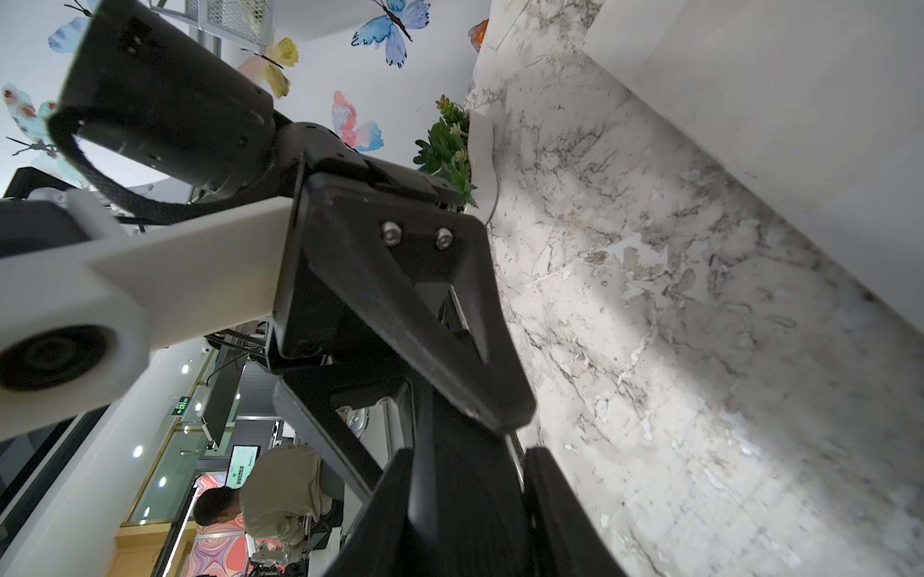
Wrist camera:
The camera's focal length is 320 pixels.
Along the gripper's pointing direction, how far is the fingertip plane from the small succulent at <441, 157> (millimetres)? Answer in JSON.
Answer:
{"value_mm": 345}
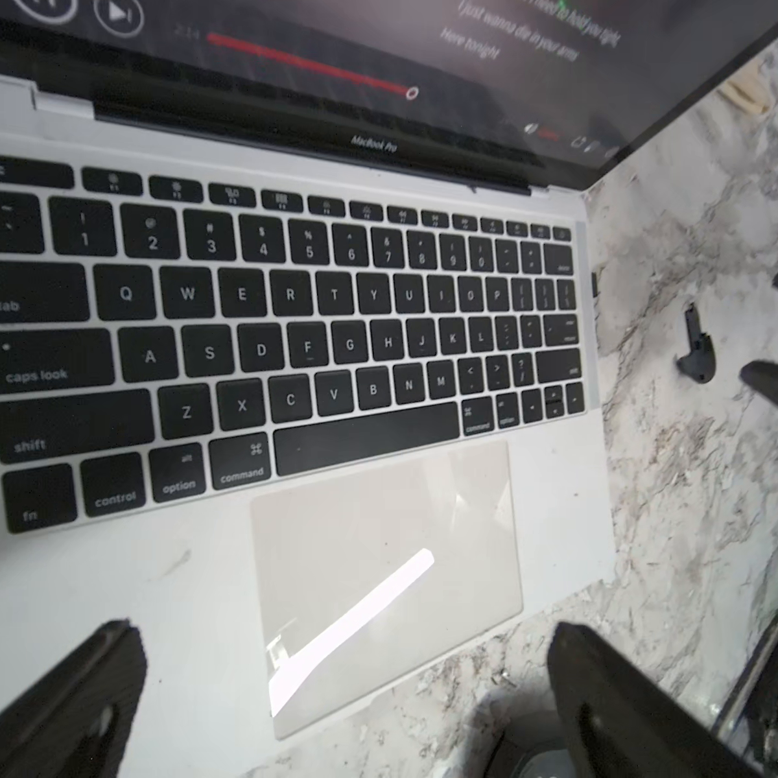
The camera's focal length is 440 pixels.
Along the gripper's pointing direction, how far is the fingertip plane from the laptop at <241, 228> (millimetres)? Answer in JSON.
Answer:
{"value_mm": 107}
